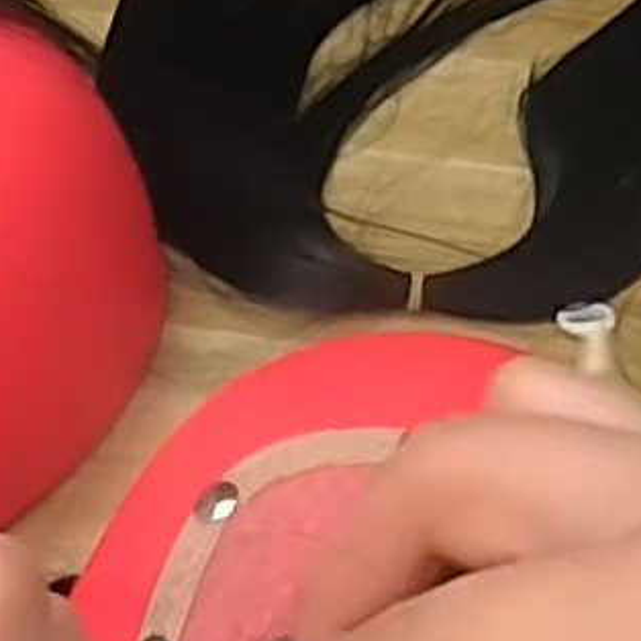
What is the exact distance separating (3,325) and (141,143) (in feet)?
0.483

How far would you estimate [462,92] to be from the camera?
1.587 feet

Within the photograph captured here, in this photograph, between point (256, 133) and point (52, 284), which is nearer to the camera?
point (52, 284)

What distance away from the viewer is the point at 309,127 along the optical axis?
0.477 meters

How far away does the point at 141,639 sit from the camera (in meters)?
0.241

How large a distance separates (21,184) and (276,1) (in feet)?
0.702

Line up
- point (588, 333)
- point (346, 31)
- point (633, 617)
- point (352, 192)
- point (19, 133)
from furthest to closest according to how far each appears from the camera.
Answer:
point (346, 31) → point (352, 192) → point (588, 333) → point (19, 133) → point (633, 617)

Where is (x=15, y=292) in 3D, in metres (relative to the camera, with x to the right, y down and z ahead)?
(-0.079, -0.008, 0.336)

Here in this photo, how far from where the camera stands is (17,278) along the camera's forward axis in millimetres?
337

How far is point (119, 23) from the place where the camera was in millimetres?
507

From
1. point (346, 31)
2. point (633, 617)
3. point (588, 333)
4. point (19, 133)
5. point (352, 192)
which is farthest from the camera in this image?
point (346, 31)

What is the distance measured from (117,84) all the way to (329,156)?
0.088 metres

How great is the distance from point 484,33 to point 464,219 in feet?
0.351

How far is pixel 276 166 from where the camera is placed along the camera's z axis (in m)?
0.463

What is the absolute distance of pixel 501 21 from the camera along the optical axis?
51.3 centimetres

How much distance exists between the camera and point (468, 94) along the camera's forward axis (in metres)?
0.483

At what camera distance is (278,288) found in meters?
0.429

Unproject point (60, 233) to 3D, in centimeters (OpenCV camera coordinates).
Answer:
(-7.1, -2.4, 35.2)

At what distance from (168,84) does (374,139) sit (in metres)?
0.083

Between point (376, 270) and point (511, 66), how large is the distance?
0.118 metres

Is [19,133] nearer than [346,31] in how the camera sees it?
Yes

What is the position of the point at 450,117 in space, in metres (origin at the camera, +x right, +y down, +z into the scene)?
(0.049, -0.077, 0.475)

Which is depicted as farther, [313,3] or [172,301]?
[313,3]
